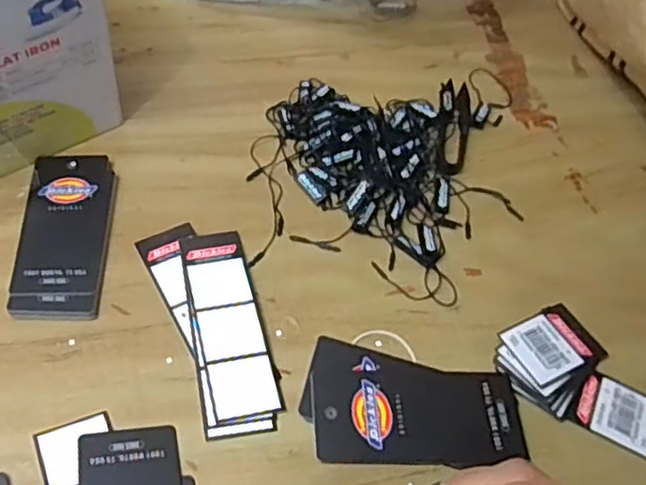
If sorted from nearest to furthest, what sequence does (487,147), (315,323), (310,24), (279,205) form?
(315,323) < (279,205) < (487,147) < (310,24)

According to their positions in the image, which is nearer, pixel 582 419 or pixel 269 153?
pixel 582 419

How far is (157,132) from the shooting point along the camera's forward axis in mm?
464

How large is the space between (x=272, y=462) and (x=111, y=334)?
11.5 cm

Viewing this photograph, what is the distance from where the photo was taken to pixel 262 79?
509mm

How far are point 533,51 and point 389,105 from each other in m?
0.15

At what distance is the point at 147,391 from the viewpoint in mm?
351

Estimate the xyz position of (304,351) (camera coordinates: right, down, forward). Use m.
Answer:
(-0.011, 0.061, 0.376)

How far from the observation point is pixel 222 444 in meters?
0.34

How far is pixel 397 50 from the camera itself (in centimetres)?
54.6

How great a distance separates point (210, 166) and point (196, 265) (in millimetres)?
86

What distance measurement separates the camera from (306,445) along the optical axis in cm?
34.5

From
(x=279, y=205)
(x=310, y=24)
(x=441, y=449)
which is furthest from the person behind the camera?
(x=310, y=24)

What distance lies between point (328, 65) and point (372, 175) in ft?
0.40

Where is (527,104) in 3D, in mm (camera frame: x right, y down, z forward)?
(154, -106, 526)

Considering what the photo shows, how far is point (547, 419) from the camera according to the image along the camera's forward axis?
375 millimetres

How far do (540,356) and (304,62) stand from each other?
280 millimetres

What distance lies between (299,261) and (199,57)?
20.7cm

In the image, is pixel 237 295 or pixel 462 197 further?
pixel 462 197

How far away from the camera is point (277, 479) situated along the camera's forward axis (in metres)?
0.33

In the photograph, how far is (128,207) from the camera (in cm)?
41.9

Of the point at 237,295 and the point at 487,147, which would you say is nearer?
the point at 237,295

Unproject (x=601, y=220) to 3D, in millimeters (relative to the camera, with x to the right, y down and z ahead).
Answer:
(182, -15, 464)
